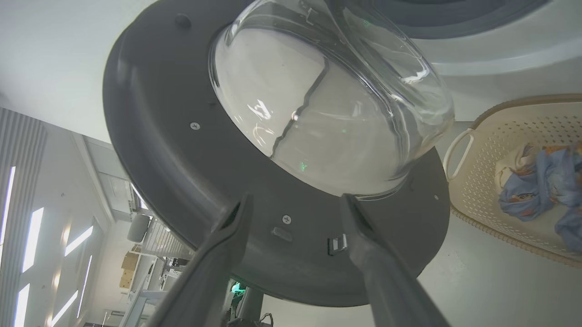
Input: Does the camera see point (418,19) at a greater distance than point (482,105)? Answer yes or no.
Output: no
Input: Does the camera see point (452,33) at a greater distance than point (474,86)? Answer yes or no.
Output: no
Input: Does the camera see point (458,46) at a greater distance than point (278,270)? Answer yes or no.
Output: yes
